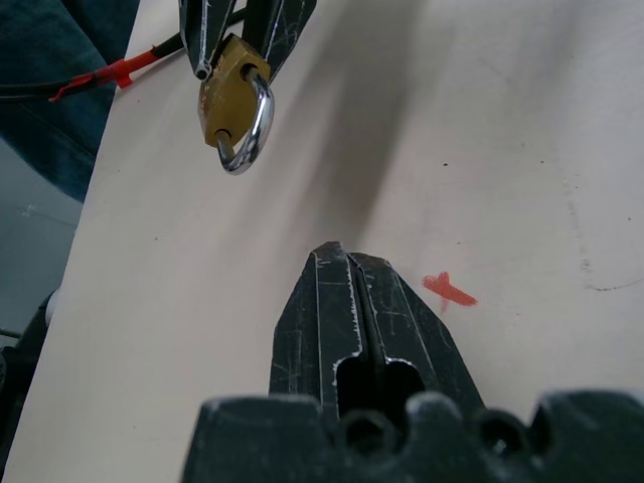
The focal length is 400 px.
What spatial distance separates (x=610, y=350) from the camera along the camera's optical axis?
0.09 m

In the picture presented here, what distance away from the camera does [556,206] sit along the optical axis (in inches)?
4.55

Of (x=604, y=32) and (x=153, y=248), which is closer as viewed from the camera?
(x=604, y=32)

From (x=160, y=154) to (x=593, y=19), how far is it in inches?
8.14

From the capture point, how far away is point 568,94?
0.13 meters

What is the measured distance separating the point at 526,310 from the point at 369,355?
62 mm

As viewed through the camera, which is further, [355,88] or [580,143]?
[355,88]

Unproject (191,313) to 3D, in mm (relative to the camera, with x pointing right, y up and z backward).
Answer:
(-49, -30, -152)

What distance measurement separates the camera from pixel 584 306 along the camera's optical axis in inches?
3.91

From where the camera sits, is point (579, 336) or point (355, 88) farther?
point (355, 88)

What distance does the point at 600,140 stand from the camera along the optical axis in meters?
0.12

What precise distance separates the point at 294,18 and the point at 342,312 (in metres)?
0.09

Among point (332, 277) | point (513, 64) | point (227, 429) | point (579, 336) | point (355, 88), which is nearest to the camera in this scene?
point (227, 429)

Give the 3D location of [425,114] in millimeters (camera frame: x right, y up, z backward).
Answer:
(40, 47, -155)

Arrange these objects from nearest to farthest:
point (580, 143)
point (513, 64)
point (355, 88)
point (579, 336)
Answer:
1. point (579, 336)
2. point (580, 143)
3. point (513, 64)
4. point (355, 88)

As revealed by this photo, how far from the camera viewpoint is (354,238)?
13.9 centimetres

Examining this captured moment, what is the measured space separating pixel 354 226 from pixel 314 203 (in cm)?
2.2

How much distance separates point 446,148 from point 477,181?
1.9 cm

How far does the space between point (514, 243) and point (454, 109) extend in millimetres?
61

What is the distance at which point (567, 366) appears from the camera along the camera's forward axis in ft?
0.31

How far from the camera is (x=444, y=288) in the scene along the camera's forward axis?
0.384 ft

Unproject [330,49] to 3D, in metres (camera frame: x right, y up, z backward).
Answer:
(0.004, 0.094, -0.201)

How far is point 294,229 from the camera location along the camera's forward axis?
15.2cm
